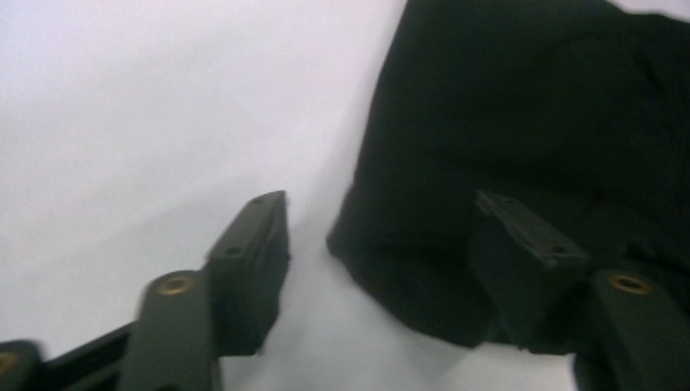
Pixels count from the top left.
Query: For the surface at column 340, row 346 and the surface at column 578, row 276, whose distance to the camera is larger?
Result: It's the surface at column 340, row 346.
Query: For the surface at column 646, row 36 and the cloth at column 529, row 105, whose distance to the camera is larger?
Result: It's the surface at column 646, row 36.
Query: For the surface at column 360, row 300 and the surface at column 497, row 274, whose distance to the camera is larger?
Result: It's the surface at column 360, row 300.
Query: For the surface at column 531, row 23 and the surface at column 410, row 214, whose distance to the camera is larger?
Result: It's the surface at column 531, row 23.
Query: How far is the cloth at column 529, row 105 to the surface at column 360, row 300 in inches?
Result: 5.3 inches
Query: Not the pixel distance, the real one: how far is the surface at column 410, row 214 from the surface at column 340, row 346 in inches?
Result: Close to 2.0 inches.
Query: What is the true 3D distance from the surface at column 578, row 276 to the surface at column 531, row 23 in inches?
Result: It's about 7.4 inches.
